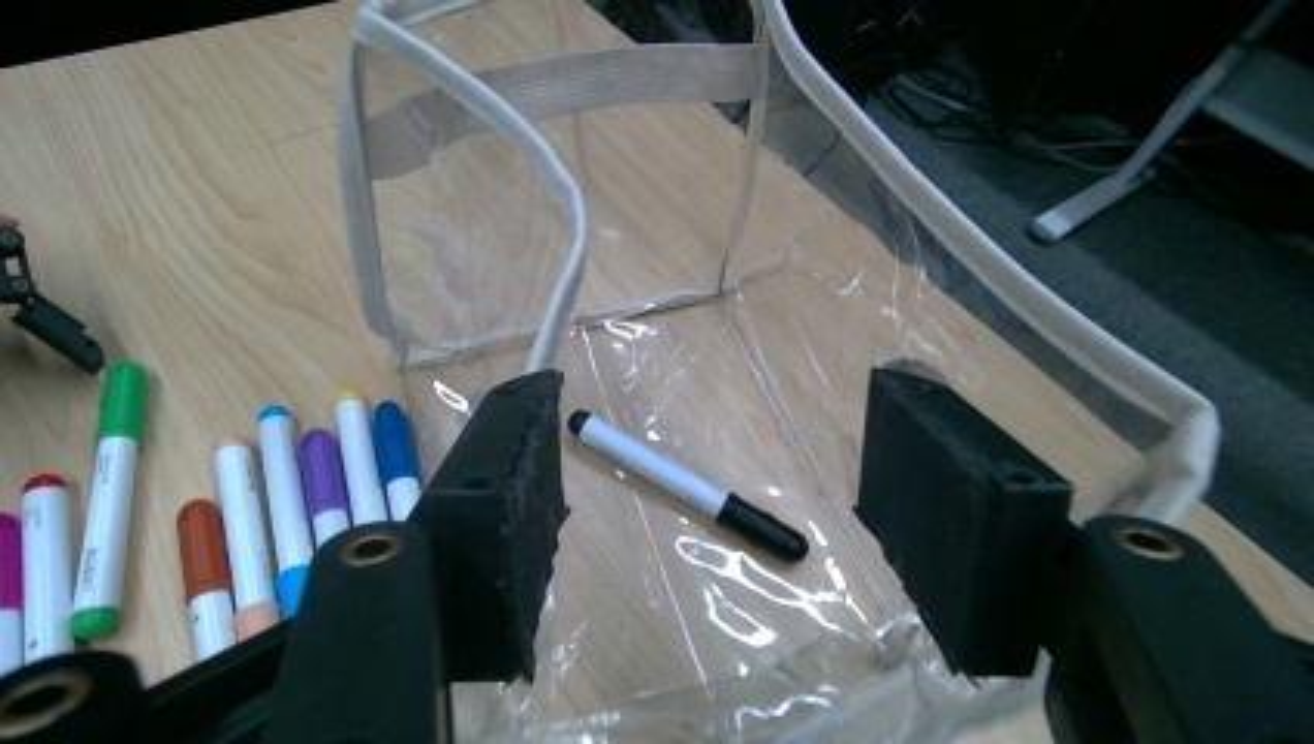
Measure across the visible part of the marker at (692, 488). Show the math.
Actual size ≈ 13.5 cm
Opposite edges: (571, 418), (804, 553)
Size in pixels = √((804 − 571)² + (553 − 418)²) = 269 px
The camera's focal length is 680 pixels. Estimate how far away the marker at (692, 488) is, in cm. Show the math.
Distance from the camera = focal length × actual size / size in pixels = 680 × 13.5 / 269 = 34.1 cm
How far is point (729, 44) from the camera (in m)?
0.29
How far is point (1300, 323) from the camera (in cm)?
150.6
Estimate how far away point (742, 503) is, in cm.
33.5
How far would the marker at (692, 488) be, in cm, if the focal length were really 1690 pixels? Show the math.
Distance from the camera = focal length × actual size / size in pixels = 1690 × 13.5 / 269 = 84.8 cm
